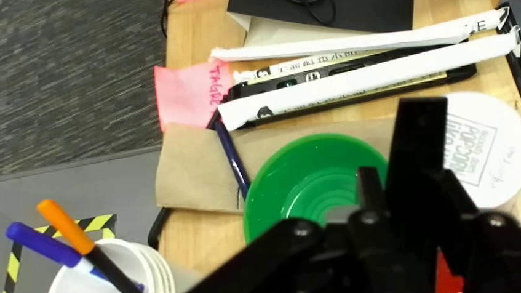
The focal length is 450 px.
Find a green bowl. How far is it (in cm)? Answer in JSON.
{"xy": [303, 184], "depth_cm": 37.0}
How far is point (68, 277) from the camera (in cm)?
29.7
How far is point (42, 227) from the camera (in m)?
1.619
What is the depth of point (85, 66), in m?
1.829
